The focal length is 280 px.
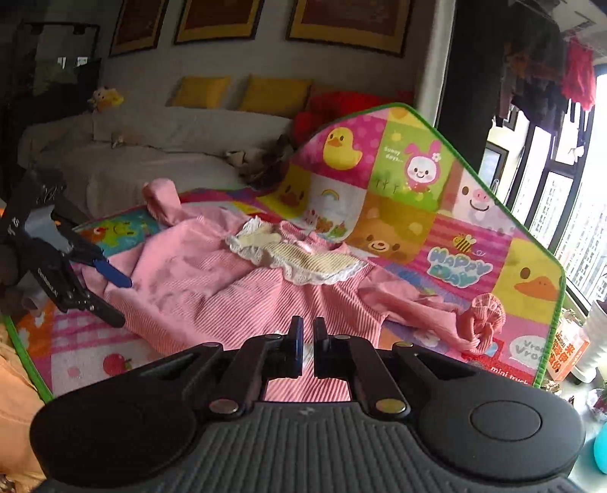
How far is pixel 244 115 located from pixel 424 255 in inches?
50.43

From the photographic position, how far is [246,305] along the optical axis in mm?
321

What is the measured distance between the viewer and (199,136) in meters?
1.473

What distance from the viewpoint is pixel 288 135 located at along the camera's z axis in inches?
51.27

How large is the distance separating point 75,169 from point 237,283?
1.483m

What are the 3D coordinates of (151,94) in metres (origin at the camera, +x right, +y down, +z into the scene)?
(-1.202, -1.250, 1.681)

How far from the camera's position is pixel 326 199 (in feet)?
2.548

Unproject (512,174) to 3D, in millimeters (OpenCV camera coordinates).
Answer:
(2715, -1094, 2911)

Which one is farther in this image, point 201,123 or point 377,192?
point 201,123

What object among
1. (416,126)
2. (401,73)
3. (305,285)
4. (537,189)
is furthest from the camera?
(537,189)

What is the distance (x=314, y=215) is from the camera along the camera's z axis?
81.1 centimetres

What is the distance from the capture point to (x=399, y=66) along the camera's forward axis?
1.231 meters

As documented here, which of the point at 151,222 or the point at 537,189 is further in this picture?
the point at 537,189

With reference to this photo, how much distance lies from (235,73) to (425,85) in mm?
1205

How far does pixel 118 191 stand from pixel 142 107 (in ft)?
4.016

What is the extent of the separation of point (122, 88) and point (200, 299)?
253.4 cm

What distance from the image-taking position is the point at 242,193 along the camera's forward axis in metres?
0.949

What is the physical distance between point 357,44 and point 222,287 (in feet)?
5.111

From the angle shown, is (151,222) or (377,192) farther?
(377,192)

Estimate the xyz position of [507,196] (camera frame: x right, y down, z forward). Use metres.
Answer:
(2.641, -0.794, 2.988)

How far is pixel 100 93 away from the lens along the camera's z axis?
162.8 centimetres

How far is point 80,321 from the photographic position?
0.806 feet

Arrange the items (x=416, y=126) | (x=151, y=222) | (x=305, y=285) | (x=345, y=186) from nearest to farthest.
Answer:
1. (x=305, y=285)
2. (x=151, y=222)
3. (x=416, y=126)
4. (x=345, y=186)
